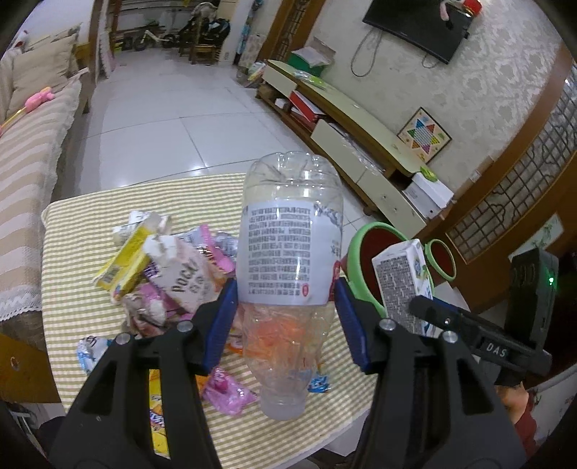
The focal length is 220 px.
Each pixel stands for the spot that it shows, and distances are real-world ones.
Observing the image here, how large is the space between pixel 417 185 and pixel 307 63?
1.318 meters

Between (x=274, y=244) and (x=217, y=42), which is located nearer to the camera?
(x=274, y=244)

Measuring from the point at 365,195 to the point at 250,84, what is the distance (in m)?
1.646

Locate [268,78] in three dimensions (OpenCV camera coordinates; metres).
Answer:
(-0.160, -1.264, 1.583)

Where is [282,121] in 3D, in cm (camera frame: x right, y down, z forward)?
(-4.1, -85.4, 165.8)

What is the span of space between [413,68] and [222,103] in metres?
1.471

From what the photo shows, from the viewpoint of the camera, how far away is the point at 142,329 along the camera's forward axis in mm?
183

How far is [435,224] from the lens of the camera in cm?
96.3

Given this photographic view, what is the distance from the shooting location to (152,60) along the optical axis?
1.927 m

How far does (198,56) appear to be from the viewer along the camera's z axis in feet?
6.832

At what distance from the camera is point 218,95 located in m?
1.639

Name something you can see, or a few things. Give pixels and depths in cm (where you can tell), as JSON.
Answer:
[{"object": "clear plastic bottle", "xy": [289, 260]}, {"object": "low TV cabinet", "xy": [346, 134], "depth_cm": 126.9}, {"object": "striped sofa", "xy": [25, 159]}, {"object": "checked tablecloth", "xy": [79, 224]}]

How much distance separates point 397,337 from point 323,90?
5.400ft

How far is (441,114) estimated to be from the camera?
1.010 meters

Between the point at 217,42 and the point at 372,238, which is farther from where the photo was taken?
the point at 217,42

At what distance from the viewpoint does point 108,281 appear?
21.4 cm

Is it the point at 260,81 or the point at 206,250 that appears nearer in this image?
the point at 206,250

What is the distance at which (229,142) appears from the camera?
1.261 metres
